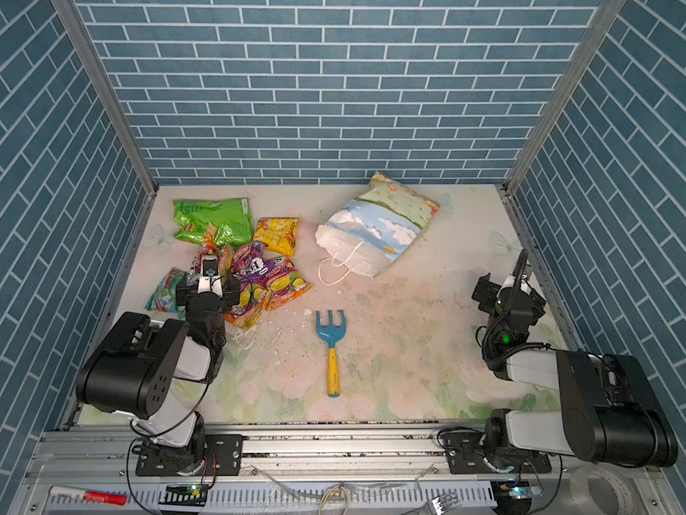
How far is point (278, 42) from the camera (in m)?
0.922
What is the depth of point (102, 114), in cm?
103.0
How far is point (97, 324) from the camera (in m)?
0.982
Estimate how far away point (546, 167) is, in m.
1.107
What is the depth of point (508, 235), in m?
1.129
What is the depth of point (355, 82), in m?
1.000
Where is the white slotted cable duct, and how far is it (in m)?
(269, 495), 0.714 m
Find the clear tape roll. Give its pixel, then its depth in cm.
(626, 509), 68.2 cm
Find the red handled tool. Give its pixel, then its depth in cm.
(97, 497), 70.1 cm
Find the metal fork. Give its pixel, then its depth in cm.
(442, 504), 68.9 cm
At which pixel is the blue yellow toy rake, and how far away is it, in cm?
(332, 334), 89.6 cm
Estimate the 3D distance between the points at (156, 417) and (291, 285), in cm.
46.9
